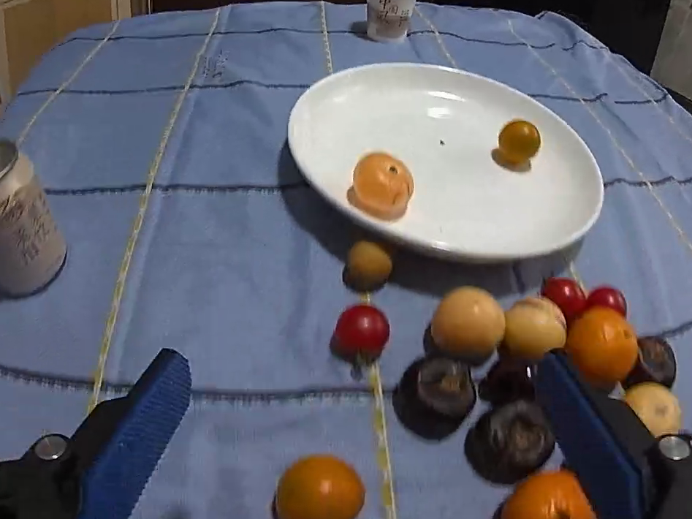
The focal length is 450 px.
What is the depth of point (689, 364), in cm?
24.9
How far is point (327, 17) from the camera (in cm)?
60.2
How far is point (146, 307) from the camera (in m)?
0.250
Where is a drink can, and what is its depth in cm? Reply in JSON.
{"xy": [7, 219], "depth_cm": 20.1}
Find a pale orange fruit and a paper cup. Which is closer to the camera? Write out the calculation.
Pale orange fruit: pixel (383, 184), depth: about 29.3 cm
Paper cup: pixel (392, 7), depth: about 51.4 cm
Depths: 29.3 < 51.4
Answer: pale orange fruit
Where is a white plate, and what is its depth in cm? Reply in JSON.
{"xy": [559, 219], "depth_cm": 32.1}
